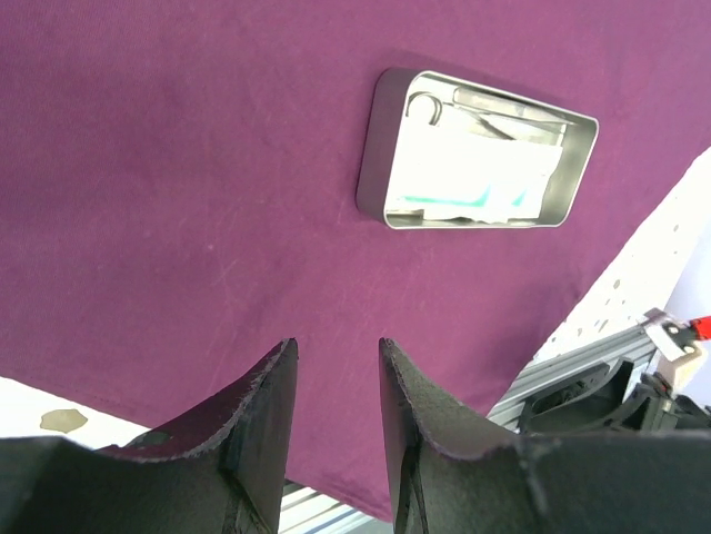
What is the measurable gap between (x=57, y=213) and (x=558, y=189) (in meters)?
0.343

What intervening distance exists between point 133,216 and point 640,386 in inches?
15.27

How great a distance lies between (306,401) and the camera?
31.8 centimetres

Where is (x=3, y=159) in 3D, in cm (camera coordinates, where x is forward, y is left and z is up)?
(16.5, 13.8, 4.3)

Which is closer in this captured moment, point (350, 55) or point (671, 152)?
point (350, 55)

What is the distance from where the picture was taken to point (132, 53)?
17.3cm

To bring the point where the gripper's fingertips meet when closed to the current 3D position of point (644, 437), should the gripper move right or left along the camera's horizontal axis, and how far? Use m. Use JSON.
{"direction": "right", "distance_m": 0.031}

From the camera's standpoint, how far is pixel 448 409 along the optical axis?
0.086m

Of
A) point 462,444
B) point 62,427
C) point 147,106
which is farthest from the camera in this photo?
point 62,427

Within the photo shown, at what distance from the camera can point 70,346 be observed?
20.8 cm

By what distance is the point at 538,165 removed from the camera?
0.332m

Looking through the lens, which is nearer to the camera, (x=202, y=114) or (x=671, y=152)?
(x=202, y=114)

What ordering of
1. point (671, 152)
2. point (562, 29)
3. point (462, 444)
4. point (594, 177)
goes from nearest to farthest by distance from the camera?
1. point (462, 444)
2. point (562, 29)
3. point (594, 177)
4. point (671, 152)

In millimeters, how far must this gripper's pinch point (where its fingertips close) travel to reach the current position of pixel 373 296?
163

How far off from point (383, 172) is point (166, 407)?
18.6cm

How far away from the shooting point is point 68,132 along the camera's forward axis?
172mm

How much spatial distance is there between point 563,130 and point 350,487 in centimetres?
36.3

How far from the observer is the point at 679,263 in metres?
0.665

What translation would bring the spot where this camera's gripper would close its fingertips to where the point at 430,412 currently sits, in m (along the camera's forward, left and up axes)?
(-0.064, -0.021, -0.003)

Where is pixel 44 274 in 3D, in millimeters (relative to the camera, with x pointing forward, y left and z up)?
(189, 140, -2)

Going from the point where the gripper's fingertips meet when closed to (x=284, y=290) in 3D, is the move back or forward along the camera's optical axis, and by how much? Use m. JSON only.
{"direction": "forward", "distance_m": 0.116}

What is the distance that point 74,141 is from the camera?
17.5 centimetres

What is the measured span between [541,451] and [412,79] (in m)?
0.219

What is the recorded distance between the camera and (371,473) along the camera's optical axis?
0.411 meters

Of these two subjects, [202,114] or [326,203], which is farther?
[326,203]

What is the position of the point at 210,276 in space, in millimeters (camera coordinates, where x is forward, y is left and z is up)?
(233, 82, -3)

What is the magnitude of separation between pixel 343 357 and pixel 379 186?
13.6cm
